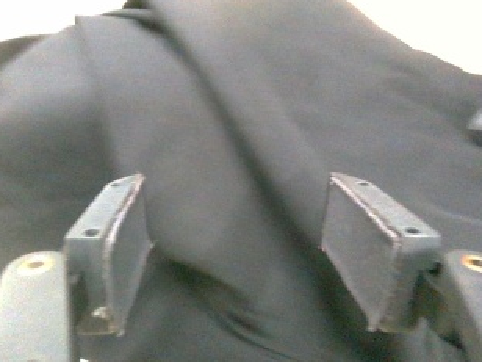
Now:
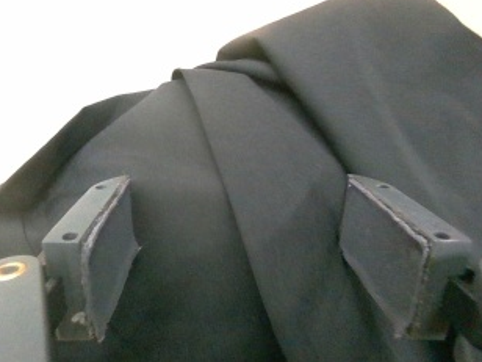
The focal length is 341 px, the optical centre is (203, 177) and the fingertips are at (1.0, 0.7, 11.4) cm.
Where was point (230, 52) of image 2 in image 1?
[134, 1]
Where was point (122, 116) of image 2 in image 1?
[26, 55]
